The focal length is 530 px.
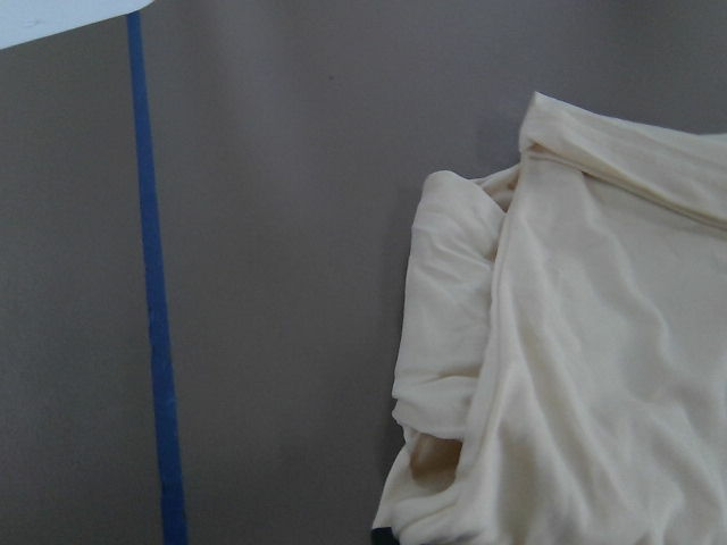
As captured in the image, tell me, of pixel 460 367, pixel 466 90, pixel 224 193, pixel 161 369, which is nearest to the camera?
pixel 460 367

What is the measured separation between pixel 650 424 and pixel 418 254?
4.81 inches

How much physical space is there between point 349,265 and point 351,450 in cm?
9.0

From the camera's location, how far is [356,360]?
242 millimetres

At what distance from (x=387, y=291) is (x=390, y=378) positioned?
0.044 metres

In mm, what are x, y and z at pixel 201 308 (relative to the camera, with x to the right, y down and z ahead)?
(-82, 16, 266)

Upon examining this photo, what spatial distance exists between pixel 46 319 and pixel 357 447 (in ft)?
0.571

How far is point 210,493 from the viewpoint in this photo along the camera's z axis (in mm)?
226

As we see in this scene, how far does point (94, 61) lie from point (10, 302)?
0.582ft

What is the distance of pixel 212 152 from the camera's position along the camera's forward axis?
0.312 metres

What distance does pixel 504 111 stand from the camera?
1.004 ft

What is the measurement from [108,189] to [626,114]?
29.7cm

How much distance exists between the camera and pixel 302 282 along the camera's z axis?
10.50 inches

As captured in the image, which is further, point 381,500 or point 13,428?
point 13,428

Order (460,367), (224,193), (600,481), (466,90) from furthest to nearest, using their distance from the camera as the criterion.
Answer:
(466,90) > (224,193) > (460,367) > (600,481)

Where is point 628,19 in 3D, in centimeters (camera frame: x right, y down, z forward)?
(17.0, -16.4, 33.7)

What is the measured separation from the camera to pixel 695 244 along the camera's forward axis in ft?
0.834

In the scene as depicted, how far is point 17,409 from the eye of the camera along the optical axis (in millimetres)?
250

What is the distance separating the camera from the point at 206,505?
0.224 meters

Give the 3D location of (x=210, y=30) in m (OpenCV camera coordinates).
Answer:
(-0.105, -0.169, 0.363)

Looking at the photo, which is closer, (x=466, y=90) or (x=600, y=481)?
(x=600, y=481)

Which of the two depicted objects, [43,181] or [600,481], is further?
[43,181]

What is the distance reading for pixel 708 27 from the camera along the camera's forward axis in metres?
0.328
